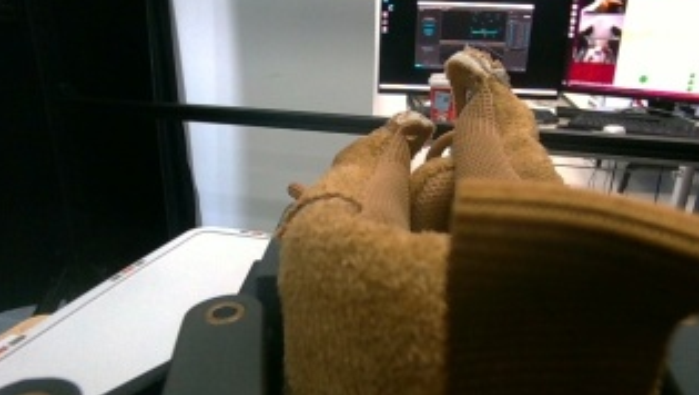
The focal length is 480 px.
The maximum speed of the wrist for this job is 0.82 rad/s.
How far from the camera would you say the point at (83, 103) is? Report lengths in m. Roughly is fine. Leave out the unit.
Answer:
1.3
Need depth of the point at (32, 72) from the camera. Report lengths in m. Roughly is fine. Leave out the unit.
Answer:
1.3
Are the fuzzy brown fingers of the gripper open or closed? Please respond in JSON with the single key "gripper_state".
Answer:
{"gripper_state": "open"}
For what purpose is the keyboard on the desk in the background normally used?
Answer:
A keyboard is normally used for typing text and commands into a computer.
closer one? the spot at (484, 302) / the point at (45, 191)
Answer:
spot at (484, 302)
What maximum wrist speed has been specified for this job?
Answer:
The specified maximum wrist speed is 0.82 rad/s.
Tell me the distance between the spot at (484, 302) and the point at (76, 25). Report lengths in m. Roughly is fine. Leave out the unit.
Answer:
1.6
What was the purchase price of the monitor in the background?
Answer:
The photo cannot show that.
